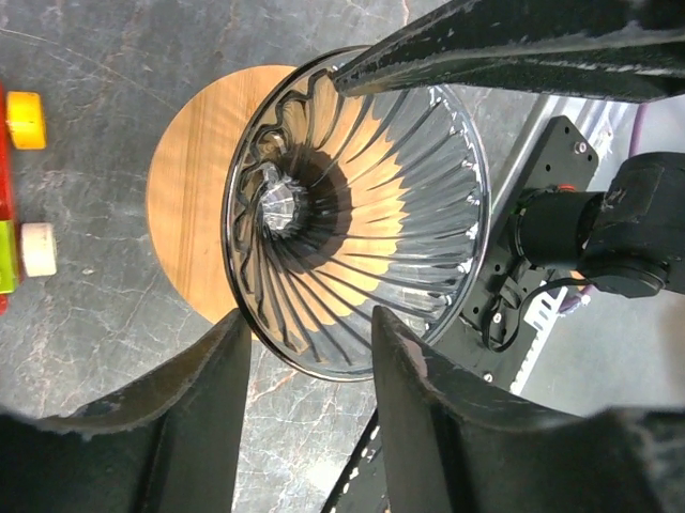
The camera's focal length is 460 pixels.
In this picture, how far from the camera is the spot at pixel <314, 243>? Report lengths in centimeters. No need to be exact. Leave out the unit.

20

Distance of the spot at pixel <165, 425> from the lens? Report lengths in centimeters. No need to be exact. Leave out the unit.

6

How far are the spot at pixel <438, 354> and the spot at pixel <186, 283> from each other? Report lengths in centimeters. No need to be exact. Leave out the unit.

12

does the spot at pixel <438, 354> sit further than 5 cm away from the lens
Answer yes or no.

yes

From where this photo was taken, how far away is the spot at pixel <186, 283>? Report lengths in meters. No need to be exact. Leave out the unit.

0.18

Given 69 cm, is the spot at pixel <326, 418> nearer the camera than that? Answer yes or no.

yes

